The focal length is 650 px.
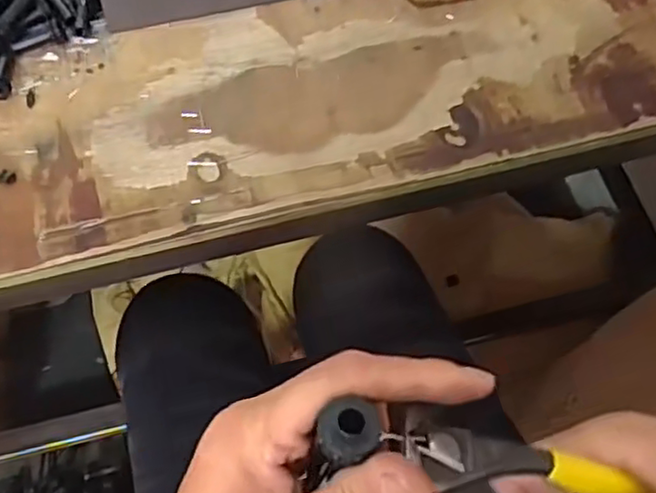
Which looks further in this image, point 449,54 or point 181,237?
point 449,54

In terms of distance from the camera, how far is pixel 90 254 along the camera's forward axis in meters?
0.399

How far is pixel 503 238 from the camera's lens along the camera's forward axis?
1049 millimetres

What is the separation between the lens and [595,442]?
0.815ft

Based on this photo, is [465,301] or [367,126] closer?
[367,126]

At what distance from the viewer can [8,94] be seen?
1.445 ft

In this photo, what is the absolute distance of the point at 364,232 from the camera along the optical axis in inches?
20.62

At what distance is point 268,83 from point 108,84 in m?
0.113

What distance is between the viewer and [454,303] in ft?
3.564

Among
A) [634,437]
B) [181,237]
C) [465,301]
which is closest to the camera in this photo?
[634,437]

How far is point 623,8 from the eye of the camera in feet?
1.534

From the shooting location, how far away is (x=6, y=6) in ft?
1.476

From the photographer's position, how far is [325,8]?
472mm

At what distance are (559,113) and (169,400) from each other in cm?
33.1

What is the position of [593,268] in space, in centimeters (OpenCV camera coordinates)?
(41.5, 3.3, 102.4)

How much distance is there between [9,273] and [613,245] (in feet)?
2.881

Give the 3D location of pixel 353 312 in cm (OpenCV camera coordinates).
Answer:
(2.0, 5.2, 51.0)

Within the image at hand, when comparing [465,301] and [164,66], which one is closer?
[164,66]

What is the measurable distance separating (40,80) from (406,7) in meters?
0.268

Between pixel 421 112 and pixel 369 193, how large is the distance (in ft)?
0.231

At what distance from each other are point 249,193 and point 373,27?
0.520 feet

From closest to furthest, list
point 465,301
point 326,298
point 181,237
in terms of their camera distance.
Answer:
point 181,237, point 326,298, point 465,301

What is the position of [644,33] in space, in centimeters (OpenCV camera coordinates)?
(22.2, -15.0, 45.4)
